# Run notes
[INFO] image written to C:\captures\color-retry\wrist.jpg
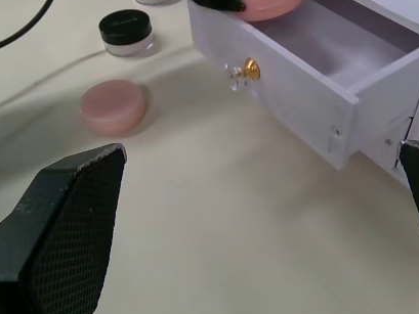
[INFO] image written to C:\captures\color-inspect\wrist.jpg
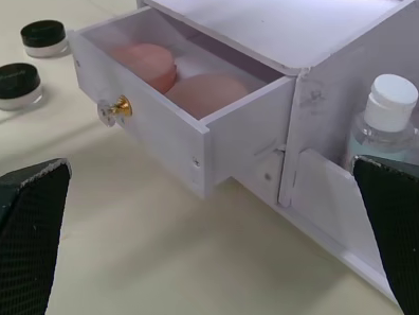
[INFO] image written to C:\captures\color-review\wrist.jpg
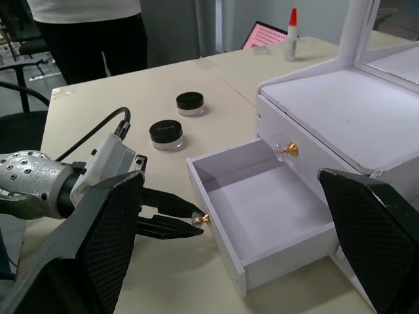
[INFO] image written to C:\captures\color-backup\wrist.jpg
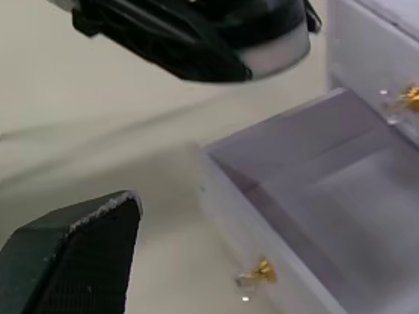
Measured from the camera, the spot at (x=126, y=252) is 9.6 cm away.
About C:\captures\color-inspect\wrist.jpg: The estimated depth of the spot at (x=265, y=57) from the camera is 24.1 cm.
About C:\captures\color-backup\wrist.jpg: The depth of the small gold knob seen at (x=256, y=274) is 28.3 cm.
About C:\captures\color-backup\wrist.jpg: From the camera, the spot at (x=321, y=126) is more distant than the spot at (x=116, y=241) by 24.9 cm.
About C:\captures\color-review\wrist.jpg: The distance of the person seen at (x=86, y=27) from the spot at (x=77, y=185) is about 86.5 cm.
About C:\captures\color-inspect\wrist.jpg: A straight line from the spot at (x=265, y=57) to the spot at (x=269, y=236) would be 12.9 cm long.
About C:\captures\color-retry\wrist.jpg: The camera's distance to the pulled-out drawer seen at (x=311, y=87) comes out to 19.8 cm.
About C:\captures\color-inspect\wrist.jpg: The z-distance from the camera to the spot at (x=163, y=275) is 27.7 cm.
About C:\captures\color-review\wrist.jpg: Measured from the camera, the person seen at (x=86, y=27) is 87.5 cm away.
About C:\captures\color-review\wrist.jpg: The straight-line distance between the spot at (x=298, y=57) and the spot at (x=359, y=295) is 63.8 cm.
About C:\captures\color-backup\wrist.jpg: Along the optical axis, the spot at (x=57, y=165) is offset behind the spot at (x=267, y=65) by 17.1 cm.
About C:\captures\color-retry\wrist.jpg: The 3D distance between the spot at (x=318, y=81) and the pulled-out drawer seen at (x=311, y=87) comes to 0.8 cm.
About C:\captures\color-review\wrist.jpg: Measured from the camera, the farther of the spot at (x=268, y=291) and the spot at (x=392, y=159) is the spot at (x=268, y=291).
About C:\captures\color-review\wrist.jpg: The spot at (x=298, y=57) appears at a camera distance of 71.7 cm.
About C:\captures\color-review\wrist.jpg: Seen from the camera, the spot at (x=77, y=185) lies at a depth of 21.2 cm.
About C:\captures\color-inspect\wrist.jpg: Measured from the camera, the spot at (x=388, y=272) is 9.2 cm away.
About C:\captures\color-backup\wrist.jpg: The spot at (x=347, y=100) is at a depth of 34.1 cm.
